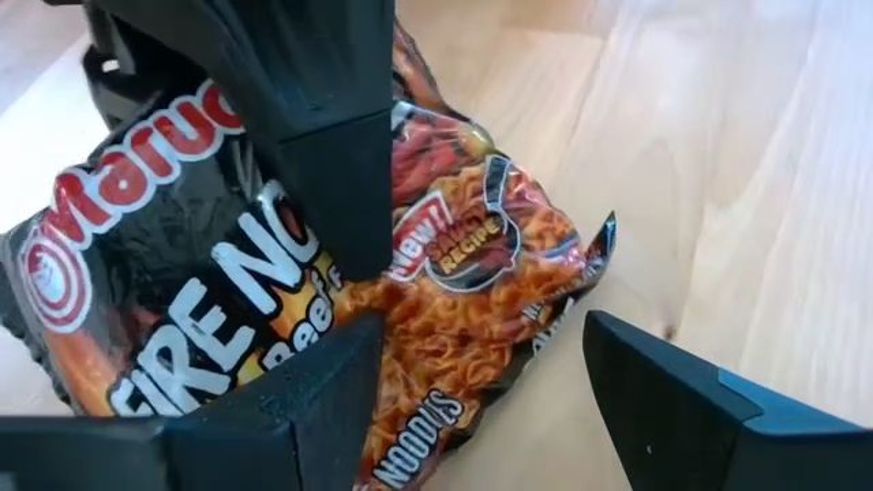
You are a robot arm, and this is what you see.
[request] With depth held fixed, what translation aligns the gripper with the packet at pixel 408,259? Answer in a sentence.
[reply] Slide 1.8 cm to the left and 1.7 cm up.
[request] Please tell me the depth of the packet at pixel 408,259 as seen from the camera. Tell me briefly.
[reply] Estimated at 10.5 cm.
